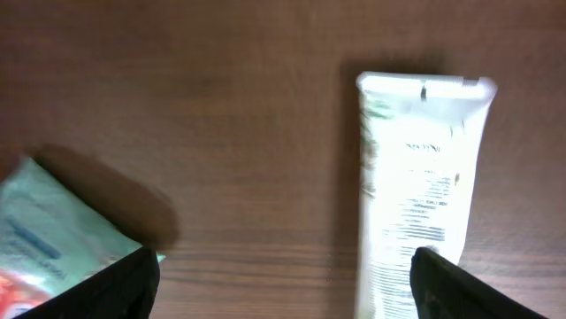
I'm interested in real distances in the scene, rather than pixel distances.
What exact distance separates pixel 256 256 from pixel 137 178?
0.355 feet

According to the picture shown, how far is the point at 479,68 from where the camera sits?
18.9 cm

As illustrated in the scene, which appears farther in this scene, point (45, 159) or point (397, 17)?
point (45, 159)

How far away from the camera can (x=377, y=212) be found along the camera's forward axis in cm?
19.6

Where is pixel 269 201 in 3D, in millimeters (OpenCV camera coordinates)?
(-8, 32, 213)

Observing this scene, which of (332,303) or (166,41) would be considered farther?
(332,303)

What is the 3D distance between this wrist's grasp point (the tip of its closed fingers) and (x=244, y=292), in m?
0.153

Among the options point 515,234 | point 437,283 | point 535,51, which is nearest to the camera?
point 437,283

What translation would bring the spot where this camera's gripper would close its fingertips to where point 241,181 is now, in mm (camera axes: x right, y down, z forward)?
(-28, -18, 117)

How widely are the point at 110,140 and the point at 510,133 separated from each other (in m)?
0.284

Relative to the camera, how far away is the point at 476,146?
0.189 m

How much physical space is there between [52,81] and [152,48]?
0.080m

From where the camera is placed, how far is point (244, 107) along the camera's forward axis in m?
0.202

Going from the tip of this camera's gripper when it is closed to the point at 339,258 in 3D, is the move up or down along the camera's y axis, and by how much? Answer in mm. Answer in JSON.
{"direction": "down", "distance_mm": 41}

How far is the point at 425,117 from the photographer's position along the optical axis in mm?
173

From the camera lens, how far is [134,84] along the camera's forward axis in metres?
0.204

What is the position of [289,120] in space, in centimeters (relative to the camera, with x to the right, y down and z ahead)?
(0.6, -2.6, 20.2)

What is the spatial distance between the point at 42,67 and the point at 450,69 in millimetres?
286

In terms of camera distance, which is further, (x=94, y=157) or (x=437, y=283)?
(x=94, y=157)

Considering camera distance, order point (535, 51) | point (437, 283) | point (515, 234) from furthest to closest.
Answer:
point (515, 234) > point (535, 51) > point (437, 283)

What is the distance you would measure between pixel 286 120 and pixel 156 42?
10.5cm

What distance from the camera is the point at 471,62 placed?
18.9 cm

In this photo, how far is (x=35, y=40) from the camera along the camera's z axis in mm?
202

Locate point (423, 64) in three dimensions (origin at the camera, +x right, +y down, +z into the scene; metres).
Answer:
(0.096, -0.063, 0.191)

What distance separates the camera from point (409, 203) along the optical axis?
187 millimetres

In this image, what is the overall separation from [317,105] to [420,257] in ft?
0.431

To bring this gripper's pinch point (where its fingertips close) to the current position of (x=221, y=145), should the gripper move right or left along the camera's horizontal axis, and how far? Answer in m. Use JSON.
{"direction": "left", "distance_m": 0.042}
